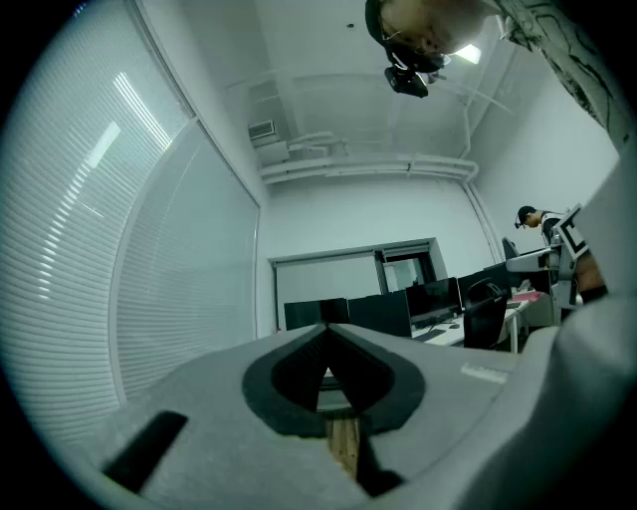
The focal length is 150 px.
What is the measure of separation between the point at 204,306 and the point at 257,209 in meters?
1.24

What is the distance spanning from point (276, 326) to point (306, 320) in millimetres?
644

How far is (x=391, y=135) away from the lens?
5.966 ft

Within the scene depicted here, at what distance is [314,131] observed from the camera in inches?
72.06

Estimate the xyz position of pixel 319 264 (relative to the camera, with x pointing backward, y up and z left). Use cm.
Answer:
(-185.9, -14.2, 1.1)

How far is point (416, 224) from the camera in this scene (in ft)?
5.74

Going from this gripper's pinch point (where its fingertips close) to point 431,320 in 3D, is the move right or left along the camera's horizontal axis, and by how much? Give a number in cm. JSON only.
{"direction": "right", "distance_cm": 113.7}

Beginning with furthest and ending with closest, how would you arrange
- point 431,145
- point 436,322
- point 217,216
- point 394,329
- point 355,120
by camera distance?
point 431,145, point 355,120, point 436,322, point 217,216, point 394,329

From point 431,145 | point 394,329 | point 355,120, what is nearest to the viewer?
point 394,329

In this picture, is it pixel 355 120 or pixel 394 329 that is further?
pixel 355 120

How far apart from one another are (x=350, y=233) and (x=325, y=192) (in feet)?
2.40

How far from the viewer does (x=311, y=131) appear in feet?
6.00

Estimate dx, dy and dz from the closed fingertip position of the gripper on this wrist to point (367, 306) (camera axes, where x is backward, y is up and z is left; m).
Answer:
(-1.017, -0.370, -0.364)

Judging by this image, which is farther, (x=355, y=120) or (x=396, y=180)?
(x=396, y=180)

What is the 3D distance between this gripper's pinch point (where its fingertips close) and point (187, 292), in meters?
0.96

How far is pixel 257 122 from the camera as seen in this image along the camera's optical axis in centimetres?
149.2

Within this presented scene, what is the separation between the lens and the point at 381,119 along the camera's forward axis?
1614mm

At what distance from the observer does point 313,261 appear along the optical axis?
1.88 meters

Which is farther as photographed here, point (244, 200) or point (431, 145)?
point (431, 145)

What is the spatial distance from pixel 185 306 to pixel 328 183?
2154mm

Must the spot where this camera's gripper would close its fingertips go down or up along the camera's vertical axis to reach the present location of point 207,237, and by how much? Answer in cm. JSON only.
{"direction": "up", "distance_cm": 16.0}

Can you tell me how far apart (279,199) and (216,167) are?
1.15 metres

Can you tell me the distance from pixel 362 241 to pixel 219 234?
1.46m

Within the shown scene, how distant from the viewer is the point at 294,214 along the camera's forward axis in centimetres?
196.5

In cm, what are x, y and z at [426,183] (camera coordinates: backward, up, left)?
(-198.0, 110.4, -167.9)

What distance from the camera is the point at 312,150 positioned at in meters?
1.74

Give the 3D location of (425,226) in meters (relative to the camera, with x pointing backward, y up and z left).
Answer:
(-1.731, 0.348, -1.375)
